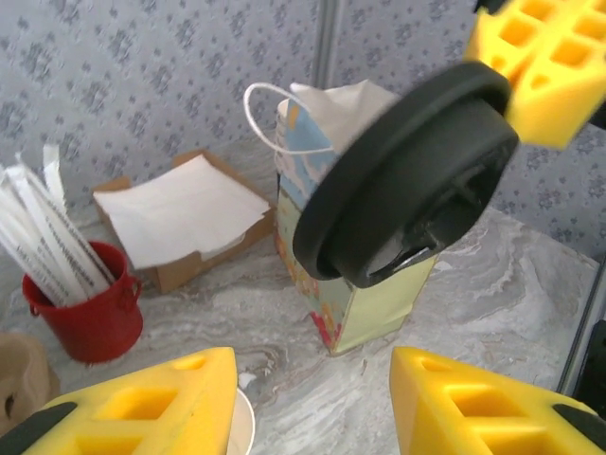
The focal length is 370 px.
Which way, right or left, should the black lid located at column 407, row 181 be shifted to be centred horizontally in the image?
left

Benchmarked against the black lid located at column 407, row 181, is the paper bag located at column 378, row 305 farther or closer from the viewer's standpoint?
farther

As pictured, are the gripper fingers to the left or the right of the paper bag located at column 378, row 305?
left

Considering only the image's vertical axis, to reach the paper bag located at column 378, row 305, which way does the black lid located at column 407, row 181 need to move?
down

